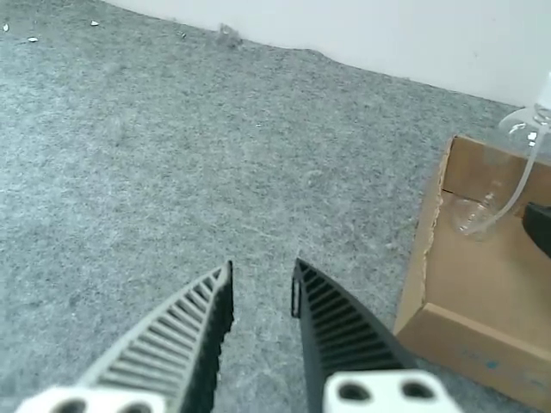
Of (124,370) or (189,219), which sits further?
(189,219)

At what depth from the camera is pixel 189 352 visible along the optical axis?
0.284 feet

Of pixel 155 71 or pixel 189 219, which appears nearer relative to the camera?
pixel 189 219

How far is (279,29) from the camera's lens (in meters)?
0.41

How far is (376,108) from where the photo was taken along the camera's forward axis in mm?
315

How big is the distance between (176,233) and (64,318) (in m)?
0.07

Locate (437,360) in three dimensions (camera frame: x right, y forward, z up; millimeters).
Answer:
(85, 203, -78)

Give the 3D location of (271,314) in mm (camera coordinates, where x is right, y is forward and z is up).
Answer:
(-1, 215, -58)

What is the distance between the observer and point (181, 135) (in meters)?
0.28

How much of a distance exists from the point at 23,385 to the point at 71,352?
0.082 ft

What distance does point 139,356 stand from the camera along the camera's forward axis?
8.5cm

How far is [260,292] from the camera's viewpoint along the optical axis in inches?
8.72

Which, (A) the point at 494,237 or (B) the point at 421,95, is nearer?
(A) the point at 494,237

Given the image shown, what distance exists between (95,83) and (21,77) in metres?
0.06

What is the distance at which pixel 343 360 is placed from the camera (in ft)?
0.30

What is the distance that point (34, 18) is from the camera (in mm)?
348

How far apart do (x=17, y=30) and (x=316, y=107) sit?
0.887ft
